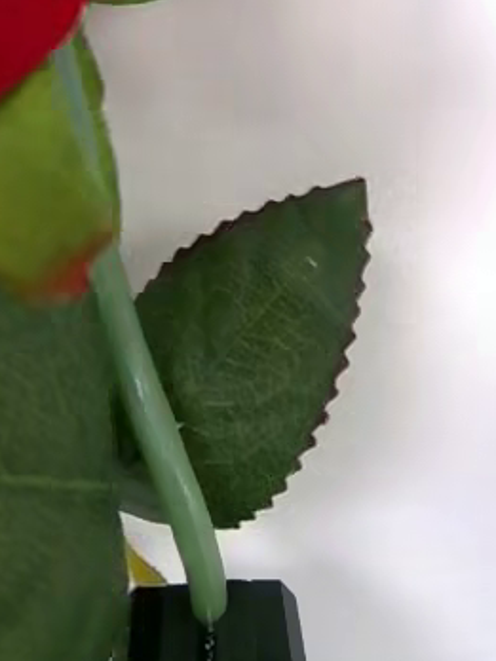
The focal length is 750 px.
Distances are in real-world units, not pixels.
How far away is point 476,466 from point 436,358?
0.021 m

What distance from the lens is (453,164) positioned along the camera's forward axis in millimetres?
123

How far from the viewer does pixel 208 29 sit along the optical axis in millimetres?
118

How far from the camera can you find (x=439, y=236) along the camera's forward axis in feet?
0.416

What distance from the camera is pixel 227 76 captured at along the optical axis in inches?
4.74

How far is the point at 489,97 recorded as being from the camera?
12.0 centimetres

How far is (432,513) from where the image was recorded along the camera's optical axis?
14.1 centimetres

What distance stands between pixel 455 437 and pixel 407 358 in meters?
0.017

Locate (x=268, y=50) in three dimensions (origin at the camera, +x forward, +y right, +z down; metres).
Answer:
(0.119, 0.004, -0.046)

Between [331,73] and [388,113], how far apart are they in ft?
0.038

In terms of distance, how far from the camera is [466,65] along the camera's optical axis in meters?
0.118

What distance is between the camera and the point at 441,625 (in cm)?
14.7

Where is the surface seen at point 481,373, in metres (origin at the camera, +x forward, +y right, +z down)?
(0.133, 0.040, 0.007)

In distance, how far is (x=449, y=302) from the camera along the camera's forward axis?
130mm

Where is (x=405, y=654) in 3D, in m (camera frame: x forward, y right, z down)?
(0.149, 0.029, 0.060)
